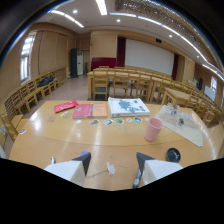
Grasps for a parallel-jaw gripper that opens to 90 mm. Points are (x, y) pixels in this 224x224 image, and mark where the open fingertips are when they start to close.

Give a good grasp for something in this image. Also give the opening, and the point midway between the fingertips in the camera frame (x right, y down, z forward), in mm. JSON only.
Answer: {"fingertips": [[146, 123], [162, 130]], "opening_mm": 90, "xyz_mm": [209, 71, 390]}

